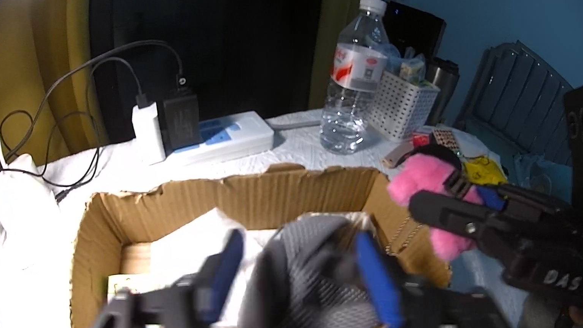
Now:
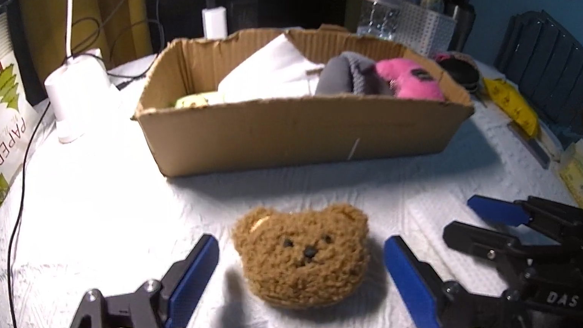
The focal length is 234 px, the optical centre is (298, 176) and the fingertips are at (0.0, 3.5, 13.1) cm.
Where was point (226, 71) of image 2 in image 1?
[157, 225]
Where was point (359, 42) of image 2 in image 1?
[318, 180]
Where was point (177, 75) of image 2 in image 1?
[104, 231]
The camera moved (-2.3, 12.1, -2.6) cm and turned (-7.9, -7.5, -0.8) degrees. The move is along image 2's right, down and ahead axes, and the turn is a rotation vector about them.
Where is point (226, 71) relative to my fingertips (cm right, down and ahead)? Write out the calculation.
Same point in image 1: (157, 225)
Lens distortion: too large to triangulate
Estimated depth ≈ 21.1 cm
Right of the camera ≈ -7.3 cm
Down from the camera ≈ -10.6 cm
From the fingertips = (right, down, depth) - fingertips = (-7.3, -10.6, 21.1) - (0.0, 3.5, 13.1) = (-7.3, -14.1, 8.0) cm
Would the fingertips close on that exact spot? no
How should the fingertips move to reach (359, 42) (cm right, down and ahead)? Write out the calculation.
Same point in image 1: (318, 180)
Lens distortion: too large to triangulate
Estimated depth ≈ 21.8 cm
Right of the camera ≈ 6.6 cm
Down from the camera ≈ -14.5 cm
From the fingertips = (right, down, depth) - fingertips = (6.6, -14.5, 21.8) - (0.0, 3.5, 13.1) = (6.6, -18.0, 8.7) cm
Would the fingertips close on that exact spot? no
